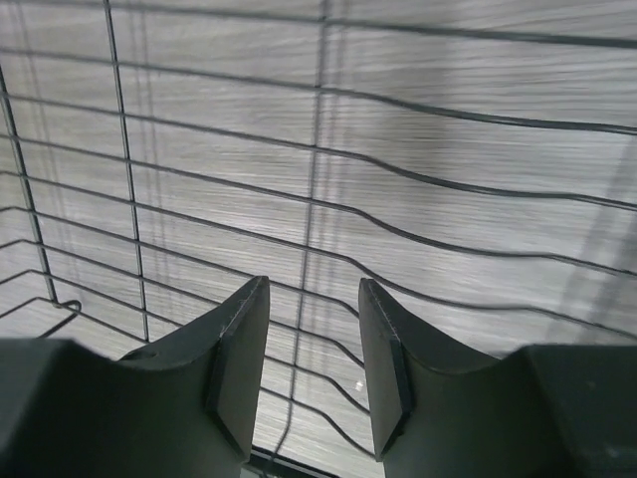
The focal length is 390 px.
Judge whether pixel (441, 55) lies more than 0.09 m away from the camera. True or false?
true
What distance is there between pixel (100, 380) and pixel (441, 55) in m?
0.173
ok so pixel (215, 409) and pixel (589, 241), which one is further away from the camera in this shot
pixel (589, 241)
If you measured from the camera, would pixel (477, 215) or pixel (188, 270) be closer?
pixel (477, 215)
Tell me the distance from the viewpoint to pixel (397, 92). (Unit: m)
0.178
How far into the scene is pixel (100, 380), counting from the camera in m?
0.040
